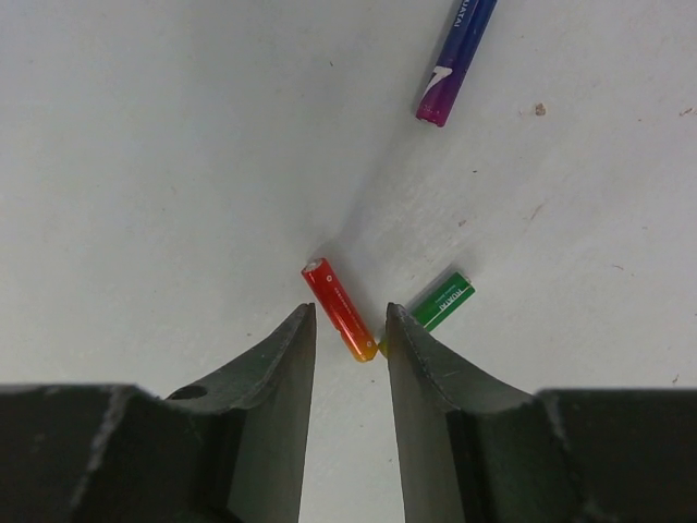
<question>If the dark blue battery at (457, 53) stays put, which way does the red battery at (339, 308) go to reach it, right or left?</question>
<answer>Right.</answer>
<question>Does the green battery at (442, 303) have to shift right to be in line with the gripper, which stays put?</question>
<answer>No.</answer>
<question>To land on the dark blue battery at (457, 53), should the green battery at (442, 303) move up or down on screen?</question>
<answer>Up.</answer>
